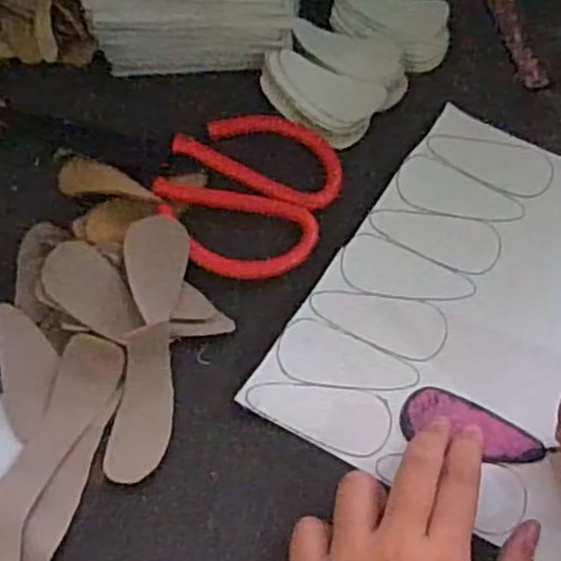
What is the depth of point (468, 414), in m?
0.351
